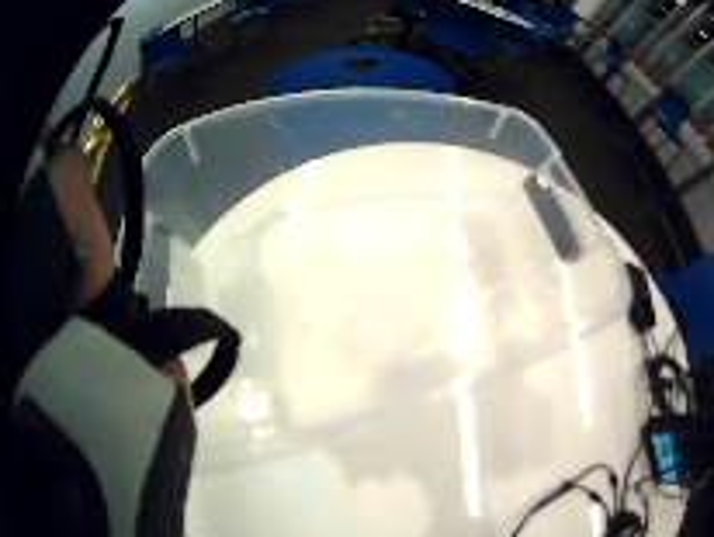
> Work out which of the surface at (542,393) and the surface at (480,528) is closer to the camera.
[A] the surface at (542,393) [B] the surface at (480,528)
B
> Tell me how far into the scene the surface at (400,531) sits, measured from the camera.
[A] 0.496 m [B] 0.231 m
B
> Does the surface at (563,410) sit beyond the 0.7 m mark from the camera?
[A] Yes [B] No
B
